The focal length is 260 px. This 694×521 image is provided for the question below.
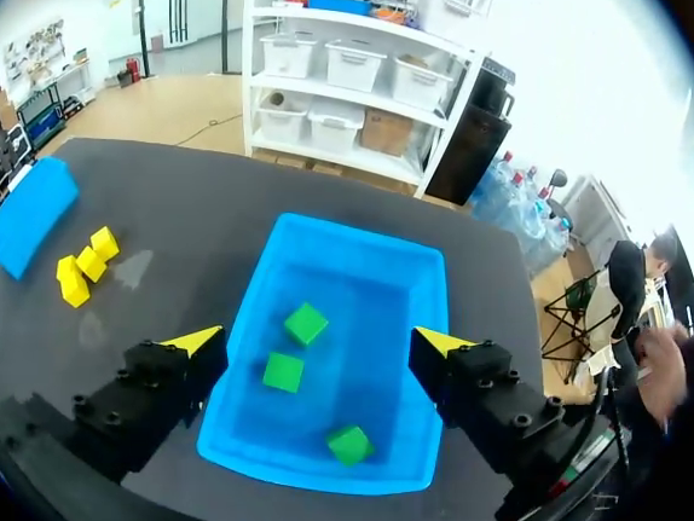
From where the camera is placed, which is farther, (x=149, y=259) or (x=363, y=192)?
(x=363, y=192)

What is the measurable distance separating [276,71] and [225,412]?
1409mm

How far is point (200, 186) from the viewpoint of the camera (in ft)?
1.082

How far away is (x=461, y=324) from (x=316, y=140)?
130.1 centimetres

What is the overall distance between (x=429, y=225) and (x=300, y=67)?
115.2 cm

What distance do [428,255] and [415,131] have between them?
153.0 centimetres

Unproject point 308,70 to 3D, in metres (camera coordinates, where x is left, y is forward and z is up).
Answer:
(0.183, 1.057, 0.990)

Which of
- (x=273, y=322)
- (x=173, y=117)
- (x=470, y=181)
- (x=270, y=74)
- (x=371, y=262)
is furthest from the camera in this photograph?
(x=173, y=117)

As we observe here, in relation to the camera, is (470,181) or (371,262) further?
(470,181)

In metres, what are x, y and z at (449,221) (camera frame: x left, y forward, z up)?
(-0.169, 0.395, 0.061)

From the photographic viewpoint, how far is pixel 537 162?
1.448 m

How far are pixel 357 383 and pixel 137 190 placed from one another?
42.5cm

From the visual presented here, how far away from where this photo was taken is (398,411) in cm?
22.0

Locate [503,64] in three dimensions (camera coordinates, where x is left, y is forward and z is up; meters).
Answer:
(-1.045, 1.034, 1.213)

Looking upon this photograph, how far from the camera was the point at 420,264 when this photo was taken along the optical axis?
10.14 inches

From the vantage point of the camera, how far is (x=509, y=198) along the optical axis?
115.8 centimetres

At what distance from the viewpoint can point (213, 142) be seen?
1492 millimetres

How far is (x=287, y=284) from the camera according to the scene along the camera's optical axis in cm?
27.1

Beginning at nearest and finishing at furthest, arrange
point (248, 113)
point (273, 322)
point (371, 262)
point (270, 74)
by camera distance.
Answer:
1. point (273, 322)
2. point (371, 262)
3. point (270, 74)
4. point (248, 113)

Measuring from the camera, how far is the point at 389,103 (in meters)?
1.049

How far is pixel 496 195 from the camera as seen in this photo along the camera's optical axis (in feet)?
4.185

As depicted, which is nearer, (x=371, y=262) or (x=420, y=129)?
(x=371, y=262)

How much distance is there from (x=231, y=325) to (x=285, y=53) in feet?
4.218
